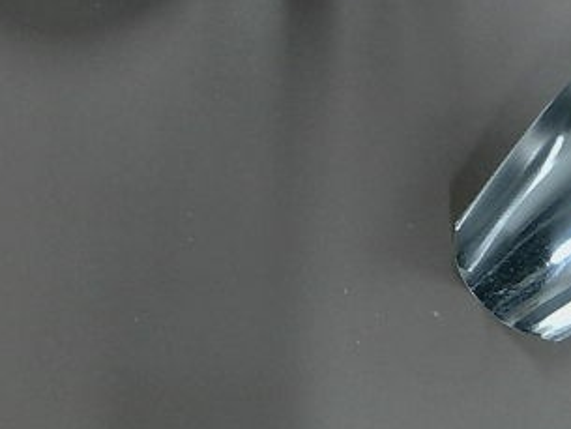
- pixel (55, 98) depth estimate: 43.6 cm.
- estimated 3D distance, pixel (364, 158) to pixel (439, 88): 5.1 cm.
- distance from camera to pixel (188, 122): 42.9 cm.
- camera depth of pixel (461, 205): 41.4 cm.
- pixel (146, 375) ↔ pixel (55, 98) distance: 14.2 cm.
